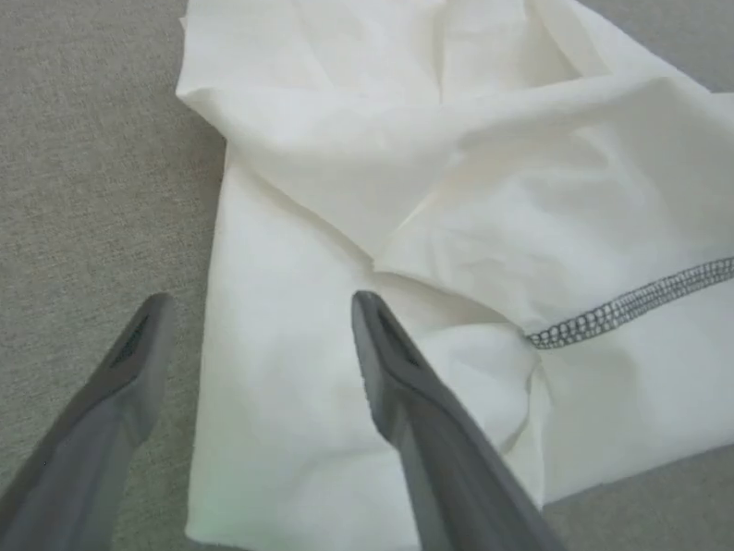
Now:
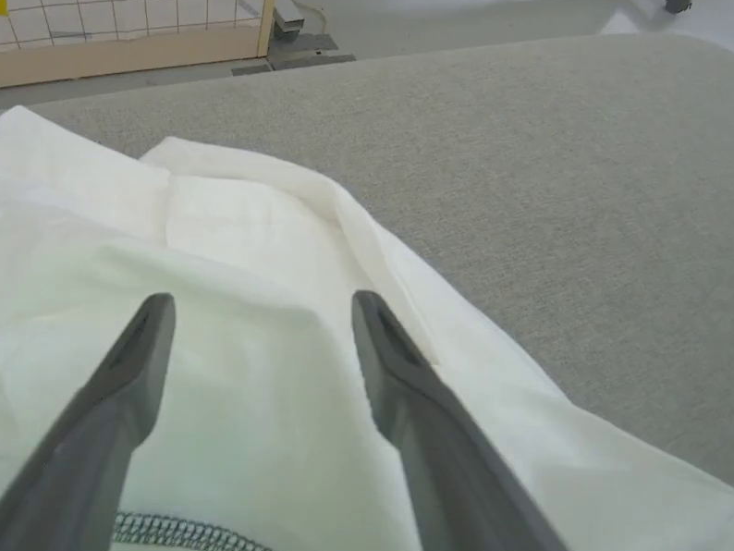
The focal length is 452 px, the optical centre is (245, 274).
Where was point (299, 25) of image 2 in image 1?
out of view
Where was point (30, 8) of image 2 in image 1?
out of view
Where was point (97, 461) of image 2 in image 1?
on the gripper
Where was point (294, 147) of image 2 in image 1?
out of view
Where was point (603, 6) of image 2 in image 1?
out of view
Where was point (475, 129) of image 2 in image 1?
out of view
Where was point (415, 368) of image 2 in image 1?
on the gripper
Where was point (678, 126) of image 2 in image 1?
out of view
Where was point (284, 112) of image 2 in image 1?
out of view
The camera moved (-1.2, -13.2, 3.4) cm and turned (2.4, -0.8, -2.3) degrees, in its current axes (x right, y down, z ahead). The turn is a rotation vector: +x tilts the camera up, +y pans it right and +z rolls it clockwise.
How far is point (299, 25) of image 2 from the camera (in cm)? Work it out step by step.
Same point in image 1: out of view, so can't triangulate
Estimated depth ≈ 78.9 cm
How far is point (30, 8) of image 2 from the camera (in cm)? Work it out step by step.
Same point in image 1: out of view, so can't triangulate
Estimated depth ≈ 62.3 cm
